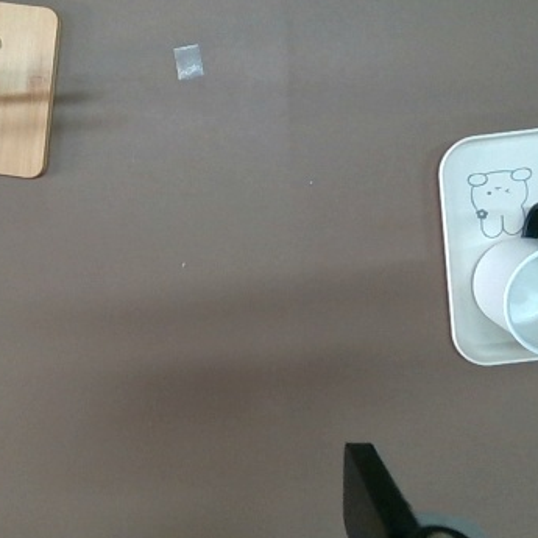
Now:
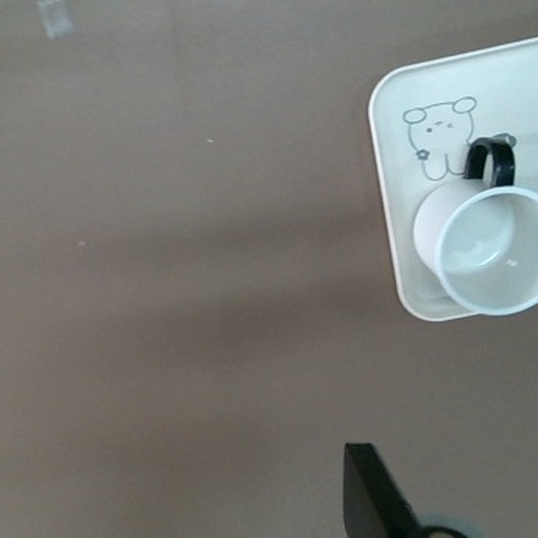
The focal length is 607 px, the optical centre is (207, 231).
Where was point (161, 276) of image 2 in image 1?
[249, 299]
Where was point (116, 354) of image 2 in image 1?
[198, 368]
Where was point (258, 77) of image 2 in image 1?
[354, 133]
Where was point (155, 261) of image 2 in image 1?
[245, 285]
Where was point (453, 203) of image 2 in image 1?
[517, 256]
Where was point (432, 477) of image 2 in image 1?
[474, 509]
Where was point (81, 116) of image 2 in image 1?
[197, 150]
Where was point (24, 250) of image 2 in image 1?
[127, 264]
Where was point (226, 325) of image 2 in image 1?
[302, 349]
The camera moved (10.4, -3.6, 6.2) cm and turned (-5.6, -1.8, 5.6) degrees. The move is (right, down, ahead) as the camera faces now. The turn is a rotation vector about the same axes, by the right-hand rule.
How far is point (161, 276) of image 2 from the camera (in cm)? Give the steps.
Match in image 1: (249, 299)
Lens distortion: small
Corrected for the turn = (249, 299) rotated by (5.6, 1.8, -5.6) degrees = (271, 234)
Disparity in x = 271 − 161 = 110 px
Pixels from centre = 271 − 207 = 64 px
Depth = (focal length × move right − pixels from centre × move ahead) / disparity = (607 × 10.4 − 64 × 6.2) / 110 = (6312.8 − 396.8) / 110 = 5916 / 110 = 53.8 cm
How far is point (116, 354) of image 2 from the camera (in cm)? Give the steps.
Match in image 1: (198, 368)
Lens distortion: small
Corrected for the turn = (198, 368) rotated by (5.6, 1.8, -5.6) degrees = (227, 306)
Disparity in x = 227 − 116 = 111 px
Pixels from centre = 227 − 207 = 20 px
Depth = (focal length × move right − pixels from centre × move ahead) / disparity = (607 × 10.4 − 20 × 6.2) / 111 = (6312.8 − 124) / 111 = 6188.8 / 111 = 55.8 cm
